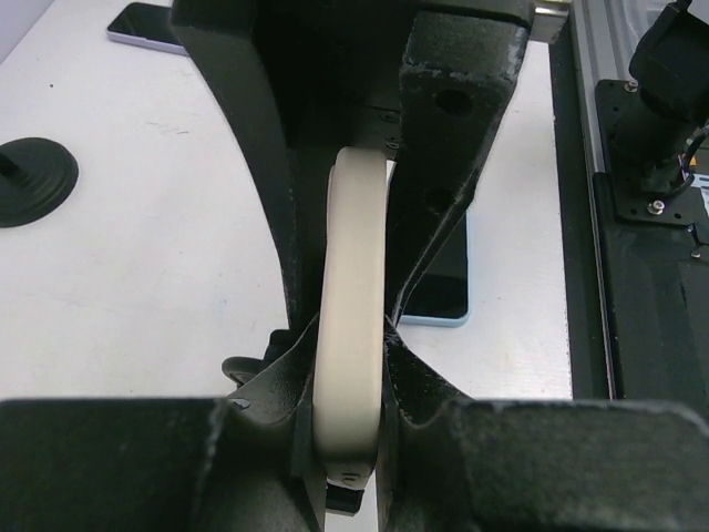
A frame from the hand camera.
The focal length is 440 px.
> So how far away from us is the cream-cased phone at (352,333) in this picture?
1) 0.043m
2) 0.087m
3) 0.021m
2)
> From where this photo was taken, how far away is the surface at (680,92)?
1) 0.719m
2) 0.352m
2)
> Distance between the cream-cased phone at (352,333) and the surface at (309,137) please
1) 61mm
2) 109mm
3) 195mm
1)
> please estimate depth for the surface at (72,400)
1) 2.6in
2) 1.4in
2)
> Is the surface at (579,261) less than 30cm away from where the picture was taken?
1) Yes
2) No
2)
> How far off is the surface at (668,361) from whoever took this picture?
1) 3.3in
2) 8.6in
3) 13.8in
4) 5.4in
3)
